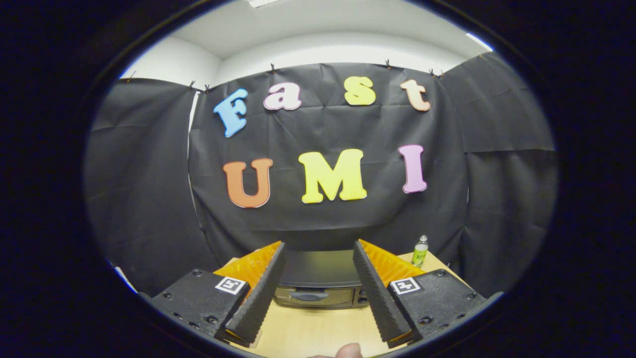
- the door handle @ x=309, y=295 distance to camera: 33.9 centimeters
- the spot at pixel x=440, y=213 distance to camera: 81.7 centimeters
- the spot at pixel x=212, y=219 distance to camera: 78.9 centimeters
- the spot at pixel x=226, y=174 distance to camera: 82.2 centimeters
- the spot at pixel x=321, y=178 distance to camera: 84.7 centimeters
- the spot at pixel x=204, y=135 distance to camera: 80.5 centimeters
